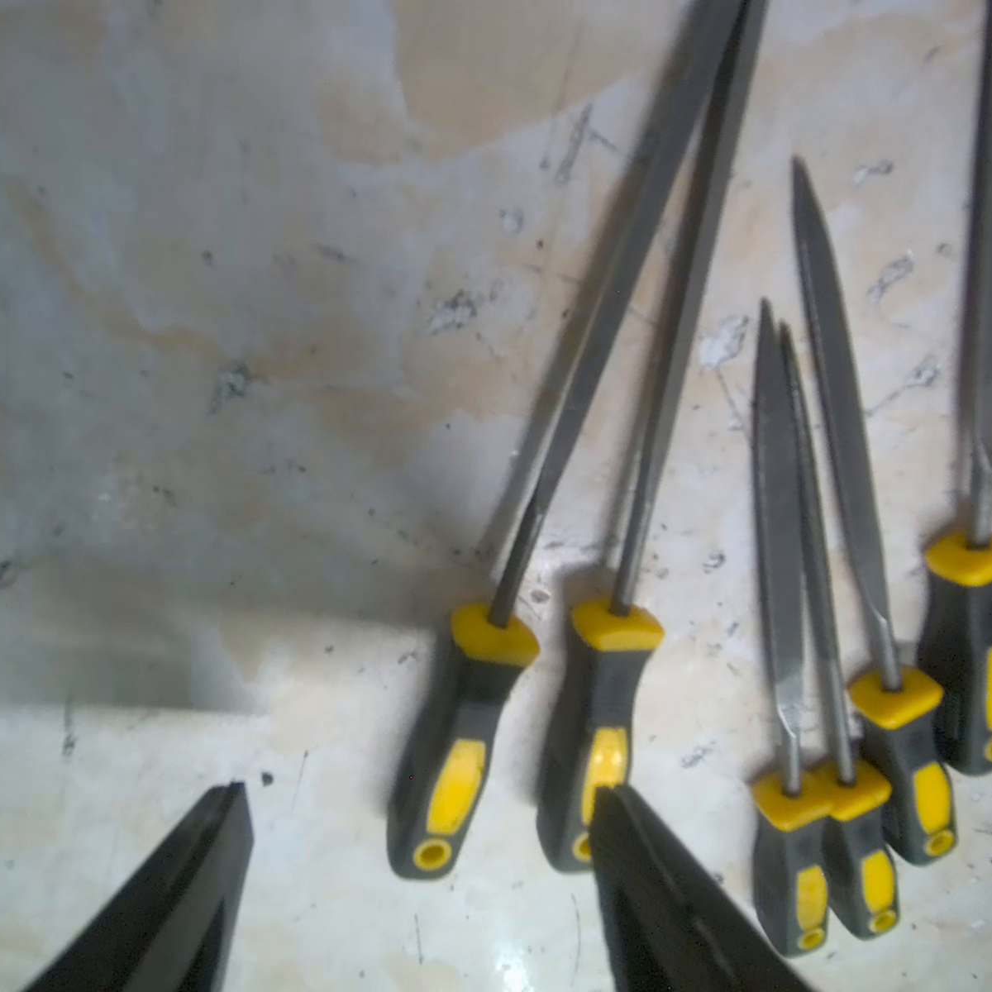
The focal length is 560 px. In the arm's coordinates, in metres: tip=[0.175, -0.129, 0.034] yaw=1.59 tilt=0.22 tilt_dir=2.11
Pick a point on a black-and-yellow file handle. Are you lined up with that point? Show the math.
Black-and-yellow file handle: at (441, 779)
Spot straight below the gripper: (418, 737)
Offset right in the image ≈ 0.004 m
Offset up in the image ≈ -0.007 m
Image right, in the arm's axes = (cos(yaw), sin(yaw)) = (cos(1.59), sin(1.59)) = (-0.019, 1.000)
Image up, in the arm's axes = (-sin(yaw), cos(yaw)) = (-1.000, -0.019)
Move = offset right × image right + offset up × image up = 0.004 × (-0.019, 1.000) + (-0.007) × (-1.000, -0.019) = (0.007, 0.004) m
New position = tip + move = (0.175, -0.129) + (0.007, 0.004) = (0.182, -0.125) m
Distance to move = √(0.007² + 0.004²) = 0.008 m
Lined up (within 0.02 m)? 0.008 < 0.02, so yes
